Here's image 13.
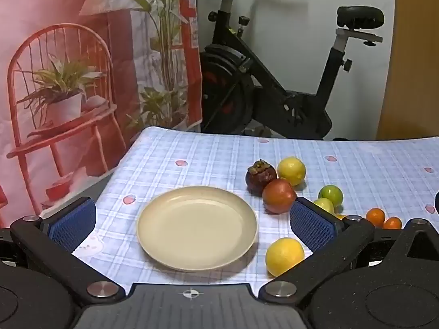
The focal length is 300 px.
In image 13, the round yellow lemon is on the right.
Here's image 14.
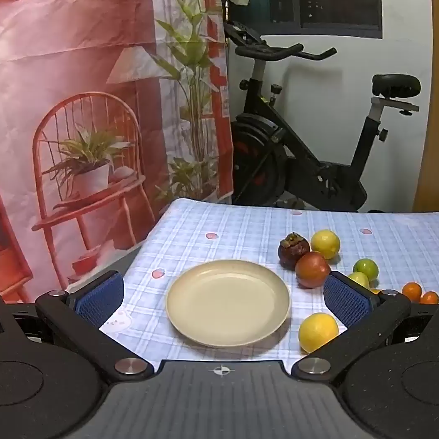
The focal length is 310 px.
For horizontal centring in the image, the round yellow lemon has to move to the left.
